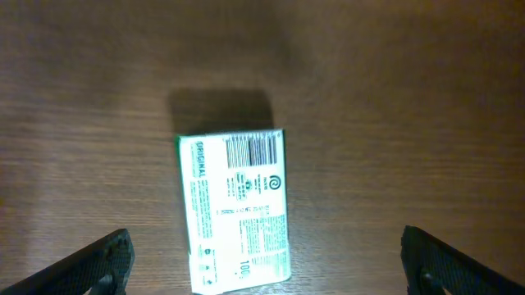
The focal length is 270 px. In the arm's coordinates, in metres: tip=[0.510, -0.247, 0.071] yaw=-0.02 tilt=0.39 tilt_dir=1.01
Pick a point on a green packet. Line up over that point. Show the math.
Green packet: pixel (236, 208)
Going straight down, the gripper lands at: (242, 204)
Offset right in the picture ≈ -0.003 m
Offset up in the picture ≈ -0.002 m
Picture right, in the arm's axes = (cos(yaw), sin(yaw)) = (cos(-0.02), sin(-0.02)) = (1.000, -0.020)
Picture up, in the arm's axes = (-sin(yaw), cos(yaw)) = (0.020, 1.000)
Move = offset right · picture right + offset up · picture up = -0.003 · (1.000, -0.020) + (-0.002) · (0.020, 1.000) = (-0.003, -0.002) m
Goal = tip + move = (0.510, -0.247) + (-0.003, -0.002) = (0.507, -0.249) m
Distance to move = √((-0.003)² + (-0.002)²) = 0.004 m
Lined up already (within 0.02 m)? 0.004 < 0.02, so yes
